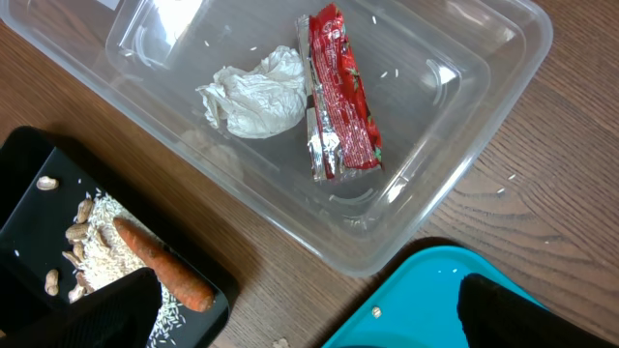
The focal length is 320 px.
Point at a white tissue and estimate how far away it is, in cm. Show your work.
Pixel: (254, 98)
Edge pixels: (207, 118), (303, 80)
Size in the image = √((303 - 207)² + (118 - 80)²) = 103 px
Real size ≈ 8.5 cm
Depth = focal length · real size / size in the image = 320 · 8.5 / 103 = 26.4 cm
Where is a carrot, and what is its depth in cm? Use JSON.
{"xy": [191, 291], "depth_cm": 28.8}
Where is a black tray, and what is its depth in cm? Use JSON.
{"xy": [37, 212], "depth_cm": 33.4}
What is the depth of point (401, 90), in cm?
28.0
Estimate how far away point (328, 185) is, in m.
0.290
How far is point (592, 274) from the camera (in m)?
0.269
